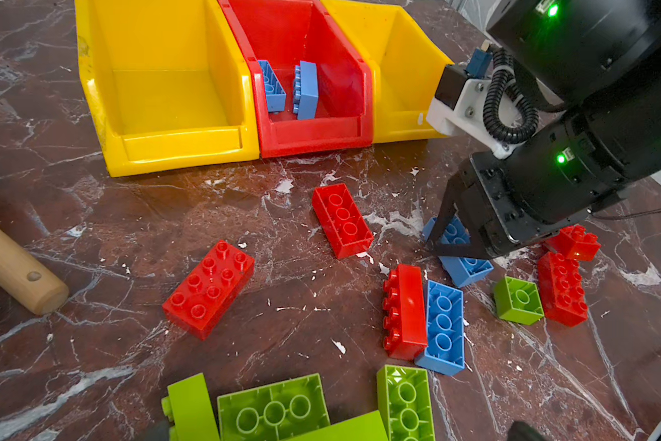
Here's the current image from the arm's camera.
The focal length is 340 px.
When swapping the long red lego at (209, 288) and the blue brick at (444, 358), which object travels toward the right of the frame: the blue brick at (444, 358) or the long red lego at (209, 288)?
the long red lego
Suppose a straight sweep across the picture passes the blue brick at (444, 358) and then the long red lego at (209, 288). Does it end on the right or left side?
left
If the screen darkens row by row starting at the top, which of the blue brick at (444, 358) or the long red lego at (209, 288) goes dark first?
the long red lego
